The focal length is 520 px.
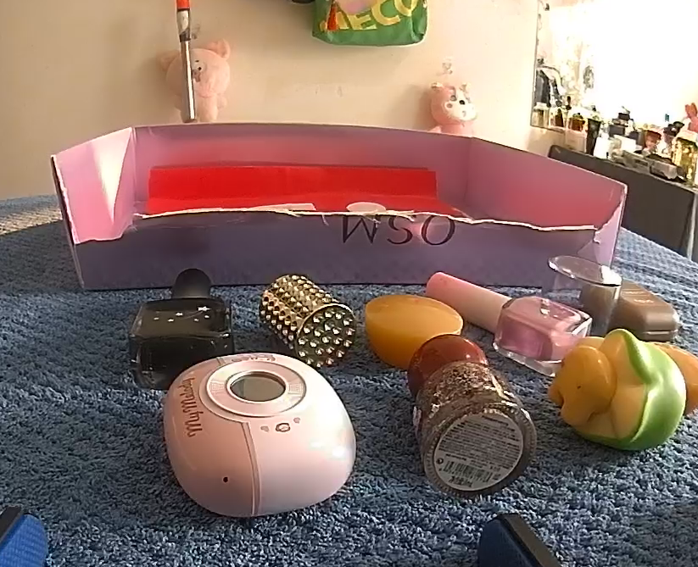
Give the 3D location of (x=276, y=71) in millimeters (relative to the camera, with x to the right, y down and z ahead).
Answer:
(-188, -619, 1424)

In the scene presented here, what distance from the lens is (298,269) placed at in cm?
25.6

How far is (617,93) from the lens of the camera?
1751 mm

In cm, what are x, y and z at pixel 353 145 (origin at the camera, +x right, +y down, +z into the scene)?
(0.6, -12.4, 45.9)

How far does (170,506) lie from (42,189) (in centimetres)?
154.6

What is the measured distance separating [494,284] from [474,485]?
177 millimetres

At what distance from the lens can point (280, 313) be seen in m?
0.187

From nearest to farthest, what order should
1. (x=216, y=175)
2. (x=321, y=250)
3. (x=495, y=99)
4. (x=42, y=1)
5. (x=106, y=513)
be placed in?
1. (x=106, y=513)
2. (x=321, y=250)
3. (x=216, y=175)
4. (x=42, y=1)
5. (x=495, y=99)

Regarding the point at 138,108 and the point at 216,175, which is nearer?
the point at 216,175

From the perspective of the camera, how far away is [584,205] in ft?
1.091

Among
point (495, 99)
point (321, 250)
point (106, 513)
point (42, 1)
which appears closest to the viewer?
point (106, 513)

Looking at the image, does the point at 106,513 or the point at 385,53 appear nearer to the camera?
the point at 106,513

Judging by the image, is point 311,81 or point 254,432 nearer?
point 254,432

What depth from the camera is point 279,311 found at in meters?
0.188

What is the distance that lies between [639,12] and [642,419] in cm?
221.1

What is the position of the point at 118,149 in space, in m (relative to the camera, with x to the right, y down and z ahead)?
(-0.165, -0.104, 0.352)

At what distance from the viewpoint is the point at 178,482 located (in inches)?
4.74

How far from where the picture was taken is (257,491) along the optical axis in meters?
0.105

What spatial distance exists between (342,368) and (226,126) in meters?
0.310

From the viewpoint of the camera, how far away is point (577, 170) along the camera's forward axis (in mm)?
338

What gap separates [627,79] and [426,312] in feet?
6.780

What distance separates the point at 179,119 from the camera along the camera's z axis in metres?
1.398

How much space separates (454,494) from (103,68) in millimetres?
1521
